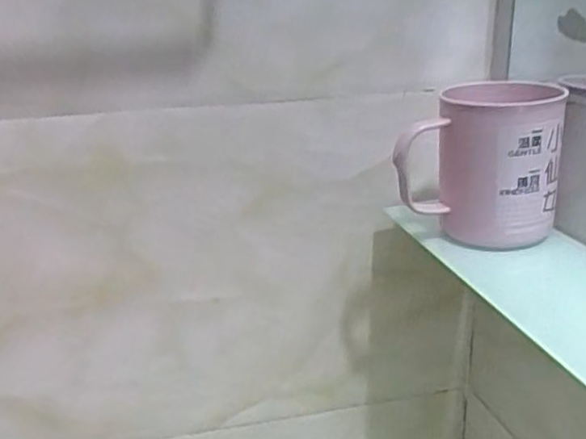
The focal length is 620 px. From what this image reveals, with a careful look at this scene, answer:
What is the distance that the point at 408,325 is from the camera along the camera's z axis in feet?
1.954

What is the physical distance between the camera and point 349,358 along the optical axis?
59.1 centimetres

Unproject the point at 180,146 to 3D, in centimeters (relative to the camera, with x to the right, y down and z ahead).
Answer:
(-8.5, -5.5, 47.2)

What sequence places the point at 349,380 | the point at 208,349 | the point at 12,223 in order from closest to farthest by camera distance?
the point at 12,223 → the point at 208,349 → the point at 349,380

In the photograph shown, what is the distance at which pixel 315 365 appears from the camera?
0.582 m

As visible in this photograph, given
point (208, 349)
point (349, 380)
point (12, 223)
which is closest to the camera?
point (12, 223)

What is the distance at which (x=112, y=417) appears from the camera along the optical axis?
0.546 metres

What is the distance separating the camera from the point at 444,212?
446mm

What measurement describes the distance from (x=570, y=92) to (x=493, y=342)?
0.785 ft

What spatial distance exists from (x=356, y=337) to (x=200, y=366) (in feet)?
0.478

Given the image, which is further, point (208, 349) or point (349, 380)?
point (349, 380)

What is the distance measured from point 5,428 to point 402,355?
0.360 meters

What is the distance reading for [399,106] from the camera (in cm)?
52.4

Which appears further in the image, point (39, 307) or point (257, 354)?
point (257, 354)

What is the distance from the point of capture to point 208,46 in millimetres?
443

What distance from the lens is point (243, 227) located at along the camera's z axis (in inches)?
19.87

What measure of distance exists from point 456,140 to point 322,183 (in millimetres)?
122

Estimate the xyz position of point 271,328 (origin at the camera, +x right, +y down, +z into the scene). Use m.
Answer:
(-0.018, 0.095, 0.548)

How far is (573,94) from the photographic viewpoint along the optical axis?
42.7cm

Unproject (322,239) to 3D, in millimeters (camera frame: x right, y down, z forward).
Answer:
(24, 17, 526)

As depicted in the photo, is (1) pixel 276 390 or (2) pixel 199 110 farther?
(1) pixel 276 390

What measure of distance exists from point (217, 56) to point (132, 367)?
269 millimetres

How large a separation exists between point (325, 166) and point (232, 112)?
91 mm
